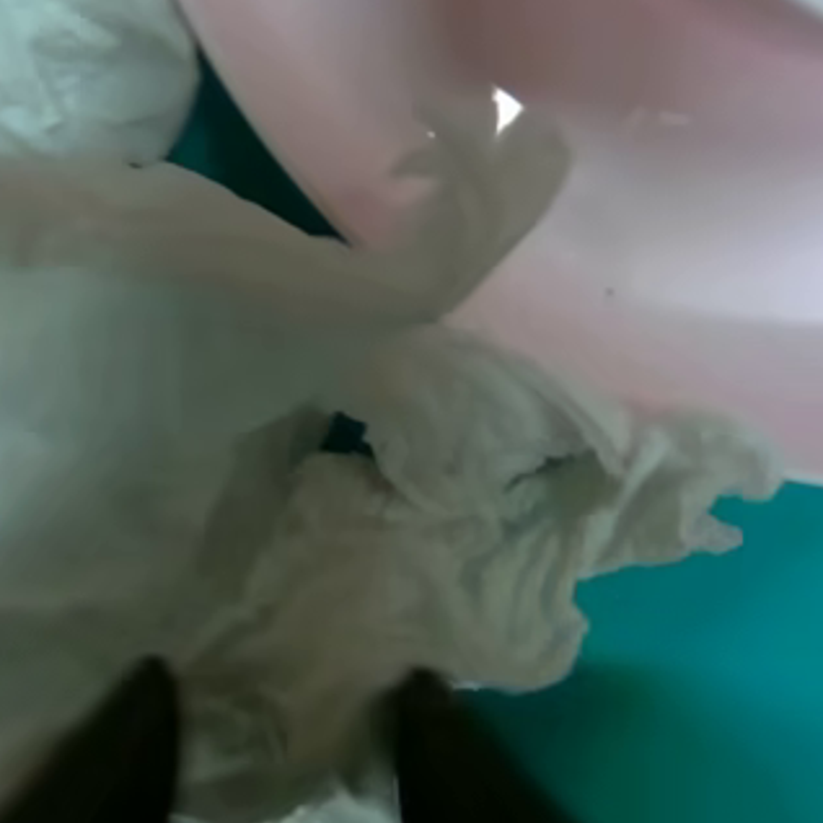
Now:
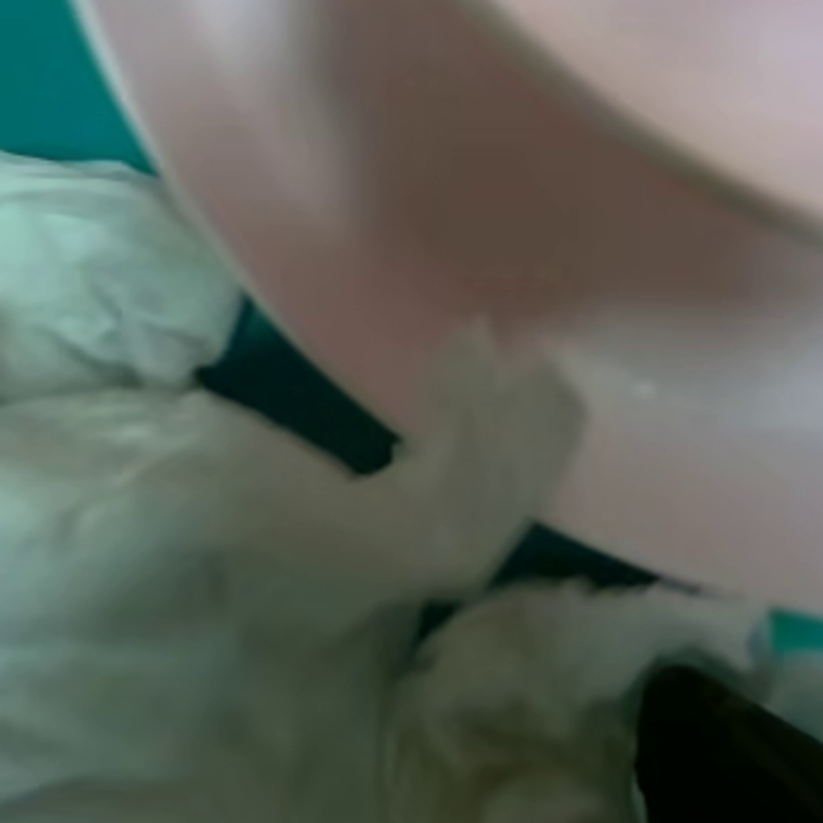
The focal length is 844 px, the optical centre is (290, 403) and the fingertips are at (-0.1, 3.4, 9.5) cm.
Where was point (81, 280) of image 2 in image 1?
[32, 60]
